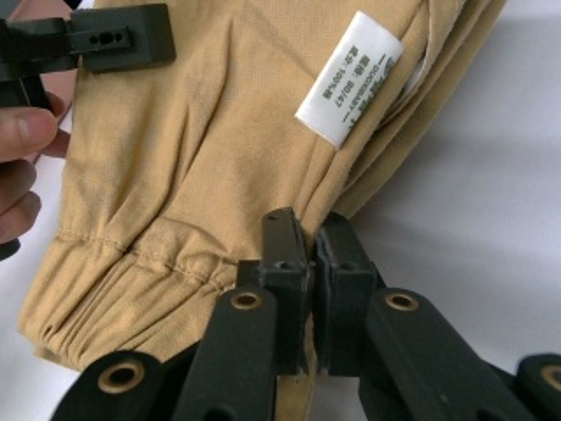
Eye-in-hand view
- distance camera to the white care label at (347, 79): 3.6 inches
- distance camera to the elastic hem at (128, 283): 5.1 inches
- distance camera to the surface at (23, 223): 7.2 inches
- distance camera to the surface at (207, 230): 4.9 inches
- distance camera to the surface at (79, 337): 5.3 inches
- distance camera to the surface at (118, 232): 5.7 inches
